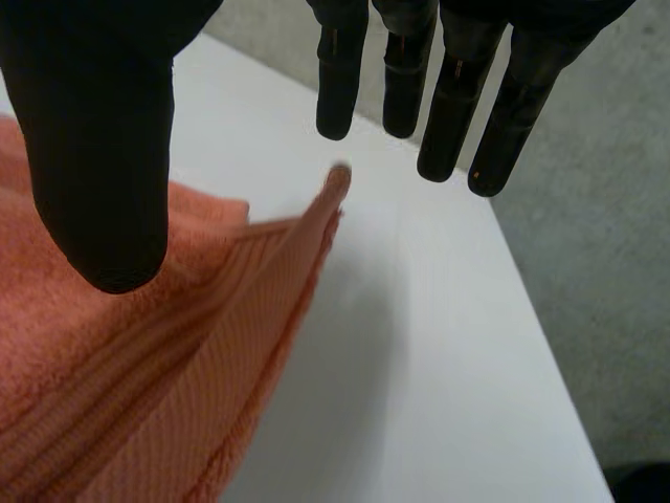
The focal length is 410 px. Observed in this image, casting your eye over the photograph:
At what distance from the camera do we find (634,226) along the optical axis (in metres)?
0.60

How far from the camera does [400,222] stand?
1.109ft

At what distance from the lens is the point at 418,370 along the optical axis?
20.4 cm

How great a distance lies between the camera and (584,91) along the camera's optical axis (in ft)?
1.71

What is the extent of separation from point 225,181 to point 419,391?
175 millimetres

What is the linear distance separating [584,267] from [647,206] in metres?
0.12

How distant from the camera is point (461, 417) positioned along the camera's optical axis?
0.19 m

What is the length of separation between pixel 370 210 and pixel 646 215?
0.49 meters

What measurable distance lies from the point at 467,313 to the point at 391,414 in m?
0.12

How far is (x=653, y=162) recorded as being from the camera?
0.55 meters

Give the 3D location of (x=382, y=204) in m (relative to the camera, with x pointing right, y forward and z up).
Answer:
(0.044, 0.352, 0.037)

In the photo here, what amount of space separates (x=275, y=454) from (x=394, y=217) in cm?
23.7

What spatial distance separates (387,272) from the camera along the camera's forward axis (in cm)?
26.3

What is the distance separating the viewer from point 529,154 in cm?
56.9

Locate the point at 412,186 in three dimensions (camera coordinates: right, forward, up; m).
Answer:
(0.085, 0.431, 0.065)

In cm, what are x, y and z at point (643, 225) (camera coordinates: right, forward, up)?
(45.6, 59.7, 3.3)

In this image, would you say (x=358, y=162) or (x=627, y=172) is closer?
(x=358, y=162)

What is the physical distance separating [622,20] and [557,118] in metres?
0.12

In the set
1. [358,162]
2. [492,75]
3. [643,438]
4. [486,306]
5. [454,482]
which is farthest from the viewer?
[643,438]

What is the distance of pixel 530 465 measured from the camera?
0.19 metres

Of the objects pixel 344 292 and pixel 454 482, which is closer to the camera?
pixel 454 482

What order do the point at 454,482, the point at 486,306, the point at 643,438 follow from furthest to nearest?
1. the point at 643,438
2. the point at 486,306
3. the point at 454,482

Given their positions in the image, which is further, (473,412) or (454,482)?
(473,412)
